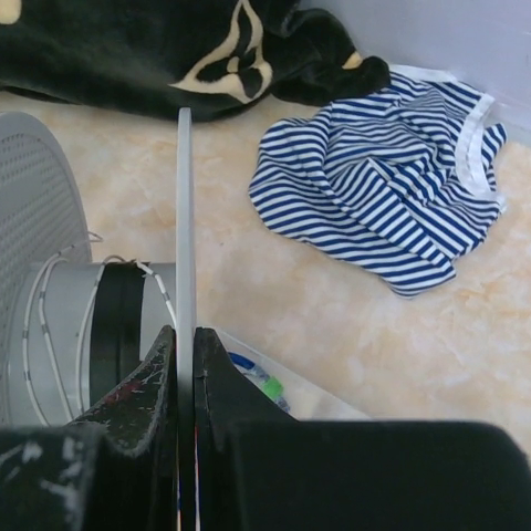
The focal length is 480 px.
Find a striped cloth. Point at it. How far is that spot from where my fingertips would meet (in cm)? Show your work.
Where the fingertips would meet: at (193, 335), depth ≈ 14.9 cm
Striped cloth: at (373, 185), depth ≈ 44.1 cm
Forward = object depth - fingertip depth = 44.1 - 14.9 = 29.2 cm
Right of the fingertips ≈ 15.9 cm
Down from the fingertips ≈ -9.8 cm
Total distance = √(forward² + right² + down²) = √(29.2² + 15.9² + (-9.8)²) = 34.7 cm
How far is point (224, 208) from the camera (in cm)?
51.0
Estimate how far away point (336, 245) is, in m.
0.449
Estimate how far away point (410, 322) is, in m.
0.449
